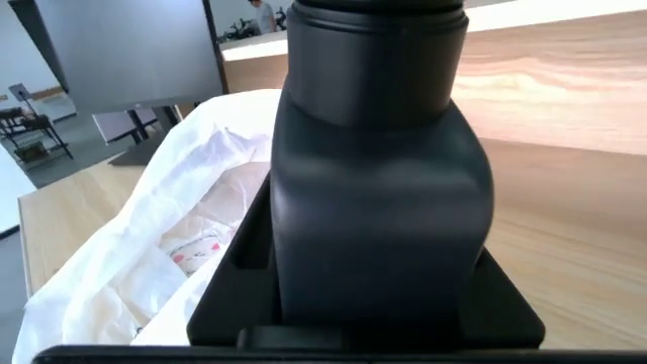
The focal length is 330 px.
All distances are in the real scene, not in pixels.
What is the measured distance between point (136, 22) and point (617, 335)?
0.838 meters

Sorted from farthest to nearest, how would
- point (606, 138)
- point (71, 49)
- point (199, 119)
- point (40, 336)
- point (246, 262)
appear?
point (71, 49) → point (199, 119) → point (606, 138) → point (40, 336) → point (246, 262)

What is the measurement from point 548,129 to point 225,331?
44.0 centimetres

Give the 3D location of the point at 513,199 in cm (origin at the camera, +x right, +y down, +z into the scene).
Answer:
(19.2, 1.8, 33.8)

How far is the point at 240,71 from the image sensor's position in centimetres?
67.1

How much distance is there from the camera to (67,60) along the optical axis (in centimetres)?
80.2

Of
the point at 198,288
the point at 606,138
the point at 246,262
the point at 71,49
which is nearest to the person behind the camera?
the point at 246,262

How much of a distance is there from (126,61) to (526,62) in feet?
2.495

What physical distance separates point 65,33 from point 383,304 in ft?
3.252

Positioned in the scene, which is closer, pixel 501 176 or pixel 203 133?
pixel 501 176

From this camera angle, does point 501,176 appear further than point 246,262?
Yes

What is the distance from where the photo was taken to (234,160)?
48.3cm

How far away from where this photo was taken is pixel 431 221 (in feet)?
0.182

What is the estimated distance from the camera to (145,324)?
0.992 feet

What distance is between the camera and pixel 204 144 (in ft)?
1.490

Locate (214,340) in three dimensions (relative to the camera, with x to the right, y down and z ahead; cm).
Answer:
(-2.1, 3.1, 6.5)

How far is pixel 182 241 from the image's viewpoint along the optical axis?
40.8 cm

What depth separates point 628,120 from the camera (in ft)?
1.103

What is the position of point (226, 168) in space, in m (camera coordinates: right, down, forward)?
(-0.139, -0.020, 0.481)

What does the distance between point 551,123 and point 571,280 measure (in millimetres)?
213

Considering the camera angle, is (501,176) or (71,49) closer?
(501,176)

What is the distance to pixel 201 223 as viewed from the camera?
0.432 m

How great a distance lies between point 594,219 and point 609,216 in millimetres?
11
